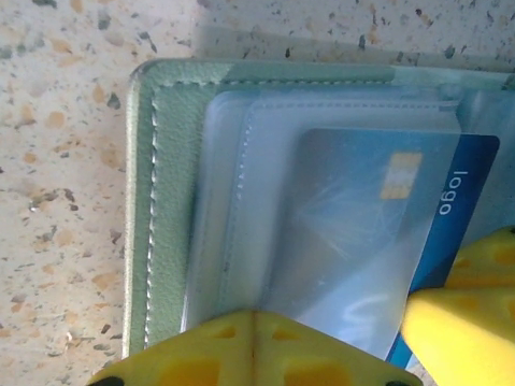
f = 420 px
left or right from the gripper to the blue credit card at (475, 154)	Right
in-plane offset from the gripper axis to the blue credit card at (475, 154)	Right 5.2 cm; up 3.4 cm
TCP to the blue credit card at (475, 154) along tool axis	1 inch
